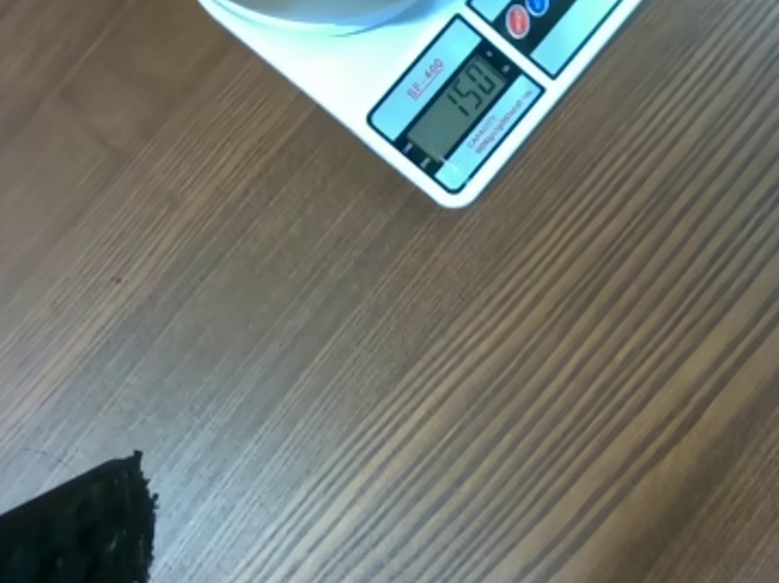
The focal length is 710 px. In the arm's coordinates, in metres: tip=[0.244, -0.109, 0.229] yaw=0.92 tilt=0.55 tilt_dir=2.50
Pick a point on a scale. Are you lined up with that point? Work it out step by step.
Scale: pixel (441, 81)
Spot straight below the gripper: (497, 373)
Gap right in the picture ≈ -0.027 m
Gap up in the picture ≈ 0.136 m
Picture right, in the arm's axes = (cos(yaw), sin(yaw)) = (cos(0.92), sin(0.92)) = (0.606, 0.796)
Picture up, in the arm's axes = (-sin(yaw), cos(yaw)) = (-0.796, 0.606)
Move = gap right * picture right + gap up * picture up = -0.027 * (0.606, 0.796) + 0.136 * (-0.796, 0.606) = (-0.125, 0.061) m
Goal = tip + move = (0.244, -0.109) + (-0.125, 0.061) = (0.119, -0.048) m
Length of the move = sqrt((-0.125)^2 + 0.061^2) = 0.139 m
Lined up (within 0.02 m)? 0.139 >= 0.02, so no
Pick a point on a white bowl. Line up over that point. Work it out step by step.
White bowl: pixel (322, 5)
Spot straight below the gripper: (497, 373)
Gap right in the picture ≈ -0.066 m
Gap up in the picture ≈ 0.141 m
Picture right, in the arm's axes = (cos(yaw), sin(yaw)) = (cos(0.92), sin(0.92)) = (0.606, 0.796)
Picture up, in the arm's axes = (-sin(yaw), cos(yaw)) = (-0.796, 0.606)
Move = gap right * picture right + gap up * picture up = -0.066 * (0.606, 0.796) + 0.141 * (-0.796, 0.606) = (-0.152, 0.033) m
Goal = tip + move = (0.244, -0.109) + (-0.152, 0.033) = (0.092, -0.076) m
Length of the move = sqrt((-0.152)^2 + 0.033^2) = 0.156 m
Lined up to begin with (within 0.02 m)? 0.156 >= 0.02, so no
